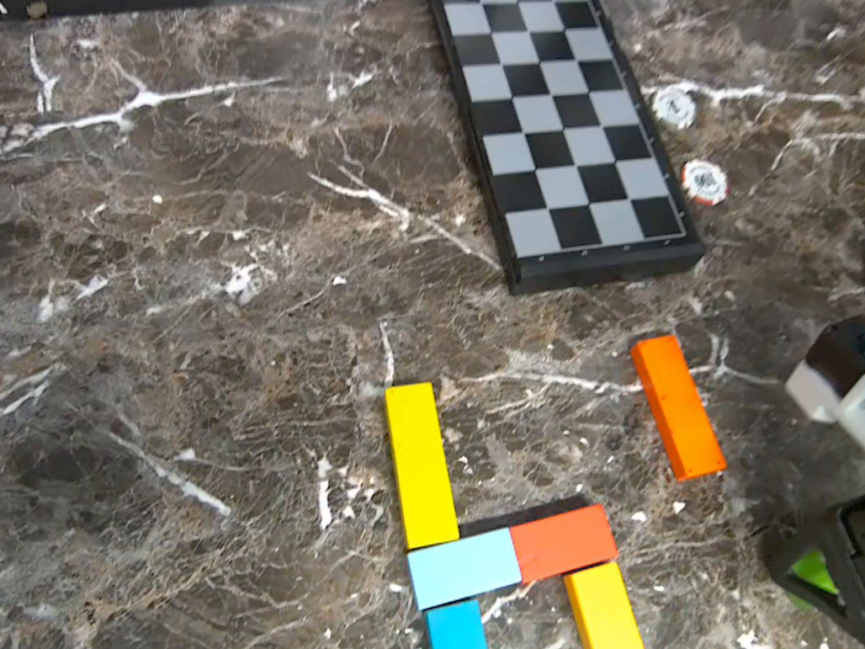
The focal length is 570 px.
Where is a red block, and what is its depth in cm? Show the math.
Pixel: (563, 543)
Edges: (516, 556), (610, 530)
Span in pixels = √((610 - 516)² + (556 - 530)²) = 98 px
True span ≈ 5.8 cm
Distance = focal length · true span / span in pixels = 570 · 5.8 / 98 = 33.7 cm
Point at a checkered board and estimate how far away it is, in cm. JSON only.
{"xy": [586, 203], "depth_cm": 40.1}
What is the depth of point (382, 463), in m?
0.345
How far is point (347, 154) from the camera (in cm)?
42.5
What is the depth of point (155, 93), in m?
0.421
